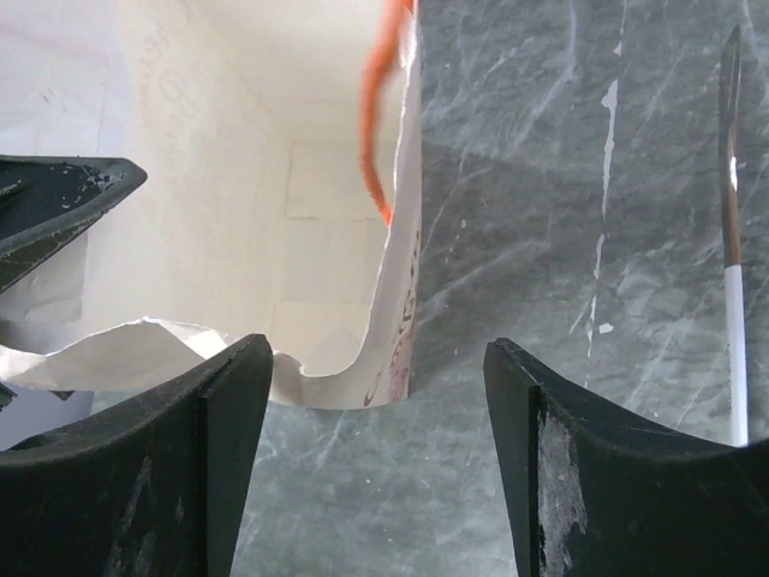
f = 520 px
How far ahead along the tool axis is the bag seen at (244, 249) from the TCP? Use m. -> 0.161 m
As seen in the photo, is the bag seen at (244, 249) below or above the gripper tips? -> Above
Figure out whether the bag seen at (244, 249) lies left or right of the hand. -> Left
